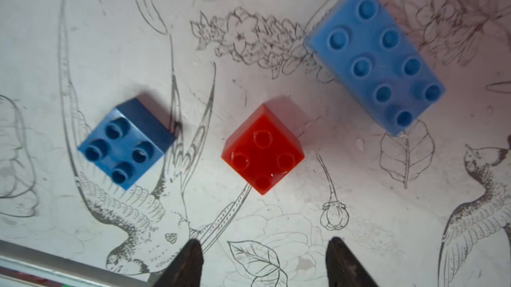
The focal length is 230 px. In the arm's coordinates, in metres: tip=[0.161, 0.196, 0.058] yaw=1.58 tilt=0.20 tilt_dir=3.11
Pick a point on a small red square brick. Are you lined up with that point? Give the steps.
Small red square brick: pixel (262, 153)
Spot straight below the gripper: (265, 200)
Gap right in the picture ≈ -0.003 m
Gap up in the picture ≈ 0.027 m
Picture right, in the arm's axes = (cos(yaw), sin(yaw)) = (cos(1.58), sin(1.58)) = (-0.009, 1.000)
Picture up, in the arm's axes = (-sin(yaw), cos(yaw)) = (-1.000, -0.009)
Move = gap right × picture right + gap up × picture up = -0.003 × (-0.009, 1.000) + 0.027 × (-1.000, -0.009) = (-0.027, -0.003) m
New position = tip + move = (0.161, 0.196) + (-0.027, -0.003) = (0.134, 0.193) m
Length of the move = √((-0.027)² + (-0.003)²) = 0.027 m
Lined up (within 0.02 m)? 0.027 ≥ 0.02, so no
